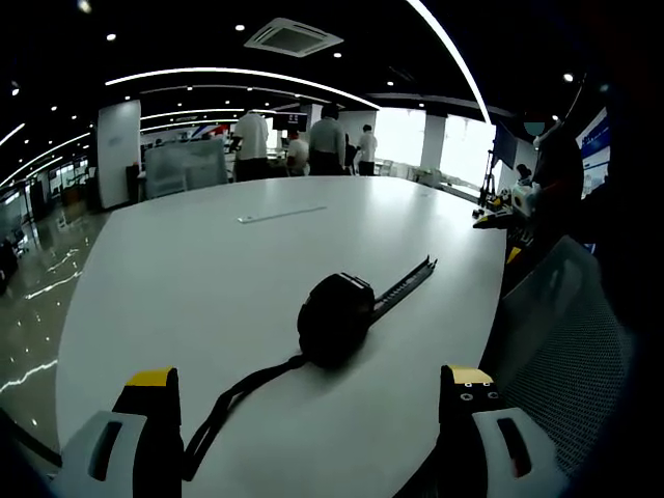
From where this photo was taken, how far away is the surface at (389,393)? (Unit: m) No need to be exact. about 0.18 m
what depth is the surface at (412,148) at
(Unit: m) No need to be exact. about 5.76 m
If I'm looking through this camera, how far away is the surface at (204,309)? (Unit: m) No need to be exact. about 0.26 m
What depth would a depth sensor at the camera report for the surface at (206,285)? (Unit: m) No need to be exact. about 0.30 m
